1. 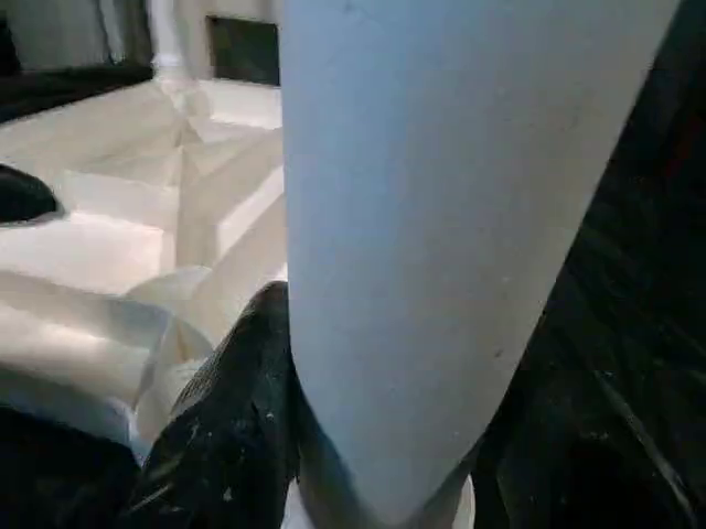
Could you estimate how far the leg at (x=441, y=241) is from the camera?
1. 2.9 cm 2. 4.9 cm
2
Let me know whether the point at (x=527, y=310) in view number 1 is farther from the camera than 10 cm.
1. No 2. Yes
1
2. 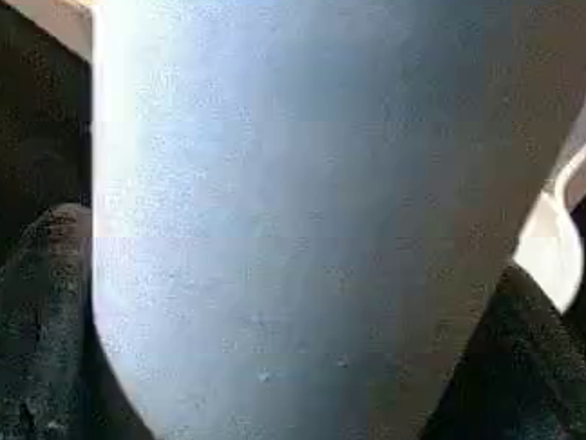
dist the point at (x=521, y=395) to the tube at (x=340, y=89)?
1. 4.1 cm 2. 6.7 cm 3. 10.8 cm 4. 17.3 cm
1
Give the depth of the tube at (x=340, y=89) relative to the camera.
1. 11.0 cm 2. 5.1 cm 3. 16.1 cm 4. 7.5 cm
2
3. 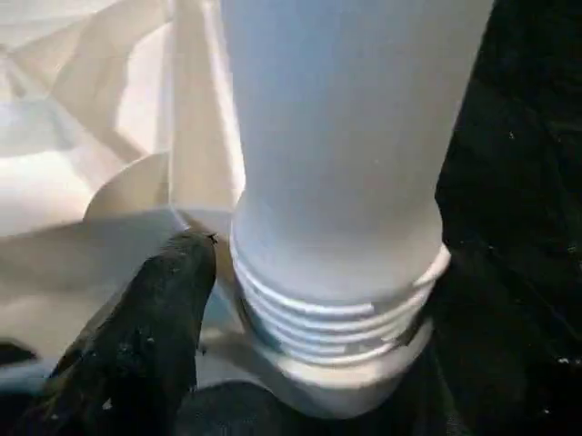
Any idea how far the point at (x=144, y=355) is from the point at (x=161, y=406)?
1.0 cm
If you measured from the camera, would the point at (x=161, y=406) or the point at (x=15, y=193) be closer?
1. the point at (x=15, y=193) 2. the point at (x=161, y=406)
2
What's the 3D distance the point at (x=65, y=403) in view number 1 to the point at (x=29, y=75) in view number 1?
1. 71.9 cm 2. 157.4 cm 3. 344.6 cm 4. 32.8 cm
1
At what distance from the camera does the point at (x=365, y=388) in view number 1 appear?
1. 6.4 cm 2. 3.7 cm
1
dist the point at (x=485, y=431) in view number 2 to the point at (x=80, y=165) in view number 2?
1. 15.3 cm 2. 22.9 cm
2
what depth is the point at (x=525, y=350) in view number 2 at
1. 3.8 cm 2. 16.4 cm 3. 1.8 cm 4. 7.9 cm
4
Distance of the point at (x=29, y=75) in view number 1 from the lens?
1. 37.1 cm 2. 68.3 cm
2
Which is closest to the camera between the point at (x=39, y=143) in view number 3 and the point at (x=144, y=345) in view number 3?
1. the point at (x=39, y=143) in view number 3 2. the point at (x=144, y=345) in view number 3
2
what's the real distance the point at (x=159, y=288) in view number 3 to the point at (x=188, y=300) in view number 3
0.7 cm
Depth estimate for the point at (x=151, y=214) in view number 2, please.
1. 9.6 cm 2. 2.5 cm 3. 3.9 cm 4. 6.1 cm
4
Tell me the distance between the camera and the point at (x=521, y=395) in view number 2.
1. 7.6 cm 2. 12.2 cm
1
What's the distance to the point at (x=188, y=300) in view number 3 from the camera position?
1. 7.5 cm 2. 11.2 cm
1
